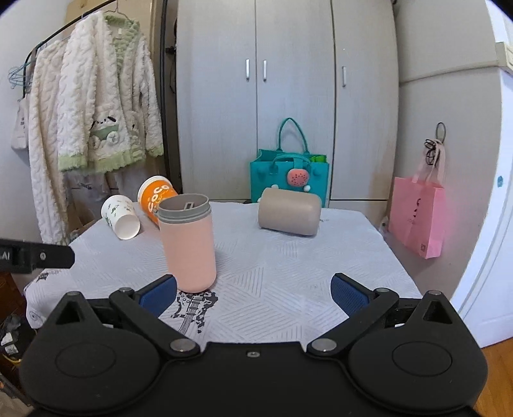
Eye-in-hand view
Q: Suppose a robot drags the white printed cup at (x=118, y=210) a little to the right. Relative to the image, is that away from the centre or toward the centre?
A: toward the centre
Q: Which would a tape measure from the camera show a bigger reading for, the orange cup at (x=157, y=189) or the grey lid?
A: the orange cup
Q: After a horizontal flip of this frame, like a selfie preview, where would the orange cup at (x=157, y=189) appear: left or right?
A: right
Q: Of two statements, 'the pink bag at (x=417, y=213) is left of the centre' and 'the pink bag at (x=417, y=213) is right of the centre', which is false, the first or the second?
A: the first
